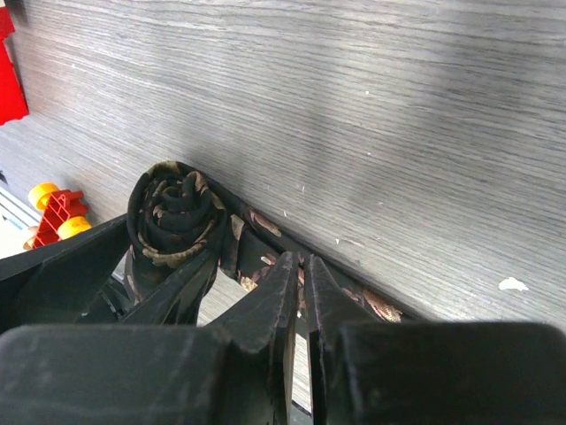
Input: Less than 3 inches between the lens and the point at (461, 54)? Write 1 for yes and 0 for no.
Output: 0
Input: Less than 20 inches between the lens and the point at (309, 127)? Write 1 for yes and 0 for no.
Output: 1
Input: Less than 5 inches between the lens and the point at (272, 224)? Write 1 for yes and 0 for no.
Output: 0
